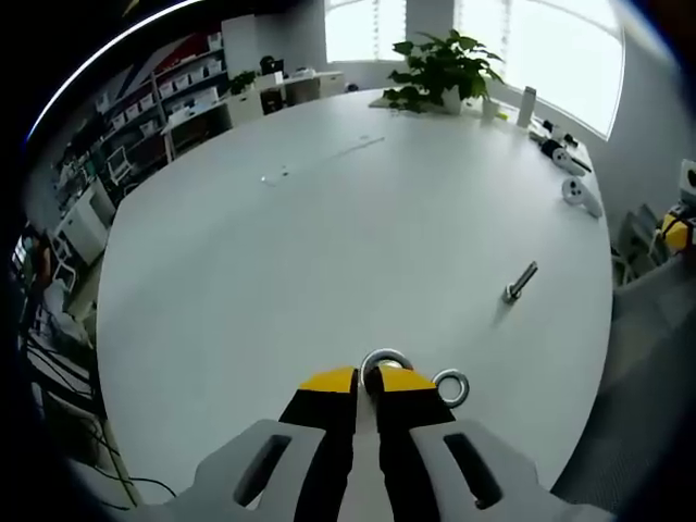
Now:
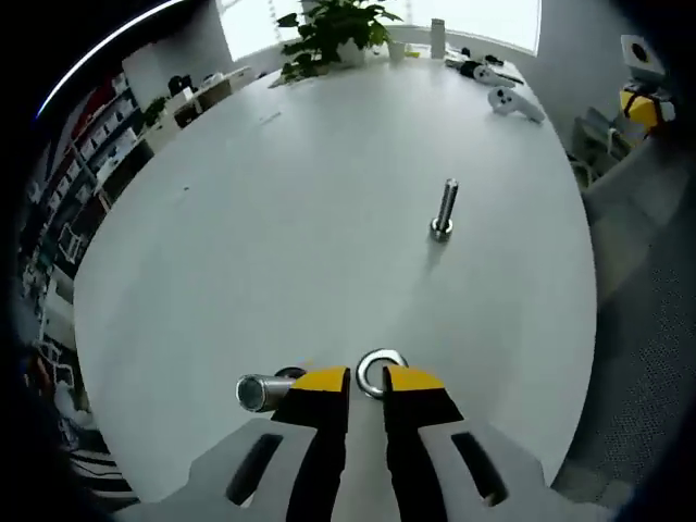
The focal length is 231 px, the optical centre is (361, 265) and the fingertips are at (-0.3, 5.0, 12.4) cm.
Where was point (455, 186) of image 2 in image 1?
[536, 267]
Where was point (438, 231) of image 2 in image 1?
[510, 294]
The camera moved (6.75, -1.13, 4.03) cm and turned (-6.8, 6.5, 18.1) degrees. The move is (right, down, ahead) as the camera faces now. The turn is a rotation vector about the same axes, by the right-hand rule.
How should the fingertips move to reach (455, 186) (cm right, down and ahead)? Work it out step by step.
Same point in image 1: (536, 267)
Lens distortion: too large to triangulate
Depth by eye ≈ 14.3 cm
Right of the camera ≈ 6.4 cm
Down from the camera ≈ -5.4 cm
Offset = (right, down, depth) − fingertips = (6.4, -5.4, 14.3) − (-0.3, 5.0, 12.4) = (6.7, -10.4, 1.9) cm
Would the fingertips close on that exact spot? no
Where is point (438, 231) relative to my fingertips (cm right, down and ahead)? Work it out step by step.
Same point in image 1: (510, 294)
Lens distortion: too large to triangulate
Depth by eye ≈ 18.3 cm
Right of the camera ≈ 6.4 cm
Down from the camera ≈ -2.8 cm
Offset = (right, down, depth) − fingertips = (6.4, -2.8, 18.3) − (-0.3, 5.0, 12.4) = (6.7, -7.8, 5.9) cm
Would the fingertips close on that exact spot? no
